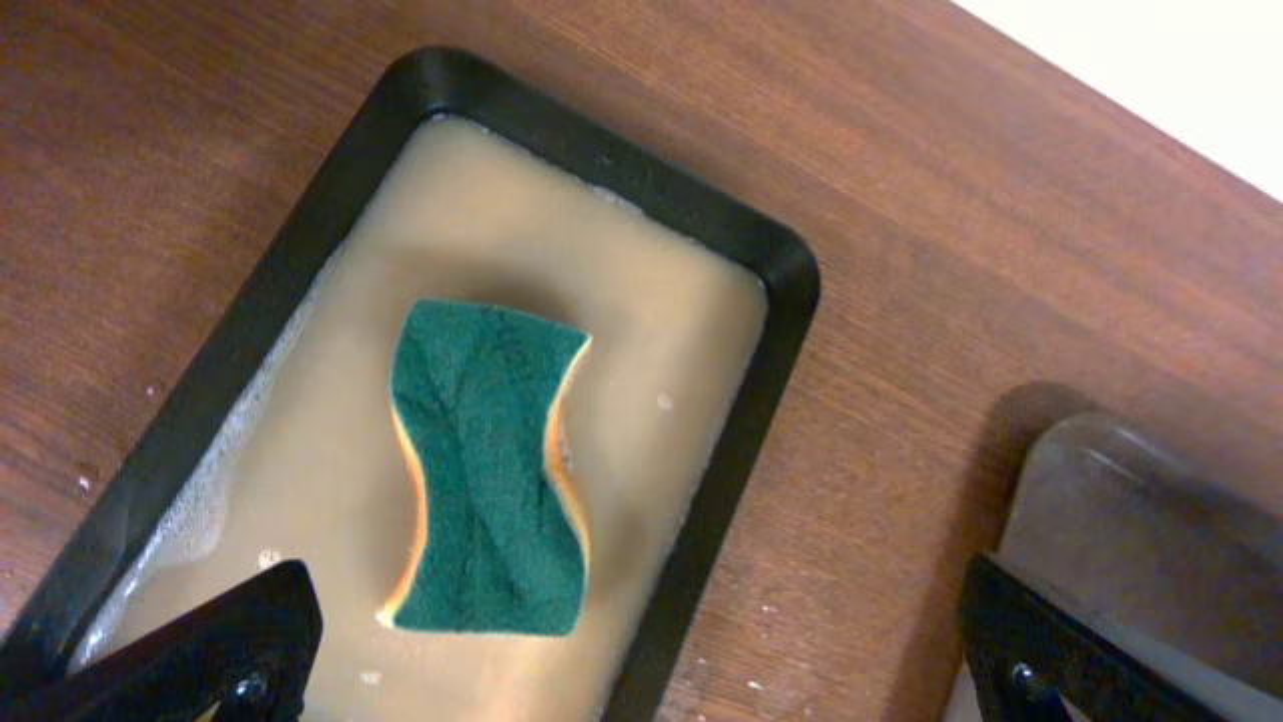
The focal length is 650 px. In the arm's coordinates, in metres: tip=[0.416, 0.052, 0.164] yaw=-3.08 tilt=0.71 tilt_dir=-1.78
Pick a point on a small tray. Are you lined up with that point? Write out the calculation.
Small tray: pixel (438, 83)
Where the gripper would land if it went straight down: (549, 543)
Offset right in the picture ~ -0.052 m
Offset up in the picture ~ 0.182 m
Picture right, in the arm's axes = (cos(yaw), sin(yaw)) = (cos(-3.08), sin(-3.08)) = (-0.998, -0.062)
Picture up, in the arm's axes = (-sin(yaw), cos(yaw)) = (0.062, -0.998)
Move = offset right * picture right + offset up * picture up = -0.052 * (-0.998, -0.062) + 0.182 * (0.062, -0.998) = (0.063, -0.178) m
Goal = tip + move = (0.416, 0.052) + (0.063, -0.178) = (0.479, -0.126) m
Length of the move = sqrt(0.063**2 + (-0.178)**2) = 0.189 m
Lined up (within 0.02 m)? 0.189 >= 0.02, so no
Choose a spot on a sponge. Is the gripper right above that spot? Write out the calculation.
Sponge: pixel (488, 359)
Where the gripper would land if it went straight down: (549, 543)
Offset right in the picture ~ -0.025 m
Offset up in the picture ~ 0.065 m
Picture right, in the arm's axes = (cos(yaw), sin(yaw)) = (cos(-3.08), sin(-3.08)) = (-0.998, -0.062)
Picture up, in the arm's axes = (-sin(yaw), cos(yaw)) = (0.062, -0.998)
Move = offset right * picture right + offset up * picture up = -0.025 * (-0.998, -0.062) + 0.065 * (0.062, -0.998) = (0.029, -0.063) m
Goal = tip + move = (0.416, 0.052) + (0.029, -0.063) = (0.445, -0.011) m
Length of the move = sqrt(0.029**2 + (-0.063)**2) = 0.069 m
Lined up (within 0.02 m)? 0.069 >= 0.02, so no
